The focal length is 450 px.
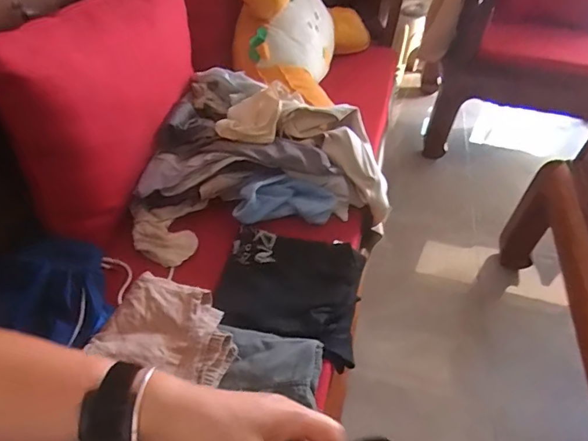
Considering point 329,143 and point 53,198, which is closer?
point 53,198

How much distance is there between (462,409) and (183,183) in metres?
0.897

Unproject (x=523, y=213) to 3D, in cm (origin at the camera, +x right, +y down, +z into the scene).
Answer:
(67.6, -2.1, 134.3)

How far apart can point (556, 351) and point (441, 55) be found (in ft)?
4.160

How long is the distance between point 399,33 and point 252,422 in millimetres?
2161

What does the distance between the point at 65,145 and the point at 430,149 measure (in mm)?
1440

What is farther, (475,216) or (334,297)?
(475,216)

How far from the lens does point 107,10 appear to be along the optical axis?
0.638 meters

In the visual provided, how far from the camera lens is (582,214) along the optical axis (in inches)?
41.49

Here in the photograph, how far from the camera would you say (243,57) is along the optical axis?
1.088 metres

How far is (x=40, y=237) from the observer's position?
68.0 cm

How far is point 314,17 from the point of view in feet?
3.844

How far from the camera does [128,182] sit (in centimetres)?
71.6

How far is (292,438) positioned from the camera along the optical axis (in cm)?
31.7

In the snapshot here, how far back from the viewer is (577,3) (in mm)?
1766

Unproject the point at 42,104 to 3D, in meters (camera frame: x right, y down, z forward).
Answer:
(-0.310, -0.143, 0.551)

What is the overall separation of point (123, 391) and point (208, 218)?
0.540 m

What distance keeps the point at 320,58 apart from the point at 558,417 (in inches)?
40.34

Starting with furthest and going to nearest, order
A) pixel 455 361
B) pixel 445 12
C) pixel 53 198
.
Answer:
pixel 445 12 → pixel 455 361 → pixel 53 198

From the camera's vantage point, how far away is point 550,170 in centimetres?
125.7

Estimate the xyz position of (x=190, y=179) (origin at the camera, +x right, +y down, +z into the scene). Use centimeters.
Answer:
(-18.6, -7.4, 80.7)

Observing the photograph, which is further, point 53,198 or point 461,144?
point 461,144

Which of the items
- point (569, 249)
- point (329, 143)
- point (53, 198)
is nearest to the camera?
point (53, 198)
